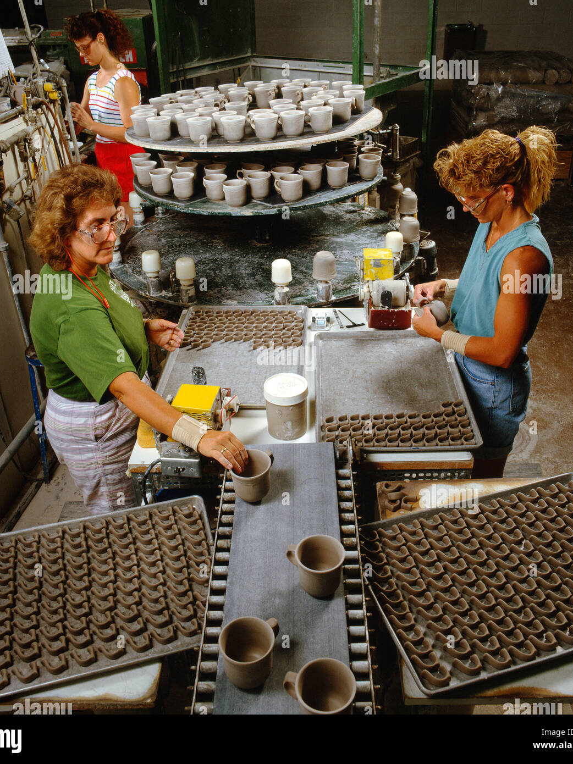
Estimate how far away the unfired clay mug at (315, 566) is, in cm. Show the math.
Edge pixels: (317, 534), (317, 598)
Physical size ≈ 15.8 cm
Size in pixels = 598 − 534 = 64 px
Focal length ≈ 590 px
Depth = focal length × physical size ÷ size in pixels = 590 × 15.8 ÷ 64 = 145.7 cm
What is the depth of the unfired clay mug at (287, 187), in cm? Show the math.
Edge pixels: (289, 173), (289, 202)
Physical size ≈ 15.5 cm
Size in pixels = 202 − 173 = 29 px
Depth = focal length × physical size ÷ size in pixels = 590 × 15.5 ÷ 29 = 315.3 cm
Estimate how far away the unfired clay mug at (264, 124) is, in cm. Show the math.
Edge pixels: (250, 123), (278, 123)
Physical size ≈ 14.3 cm
Size in pixels = 278 − 250 = 28 px
Depth = focal length × physical size ÷ size in pixels = 590 × 14.3 ÷ 28 = 301.3 cm
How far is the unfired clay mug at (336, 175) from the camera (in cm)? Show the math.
Edge pixels: (337, 160), (337, 188)
Physical size ≈ 15.9 cm
Size in pixels = 188 − 160 = 28 px
Depth = focal length × physical size ÷ size in pixels = 590 × 15.9 ÷ 28 = 335.0 cm
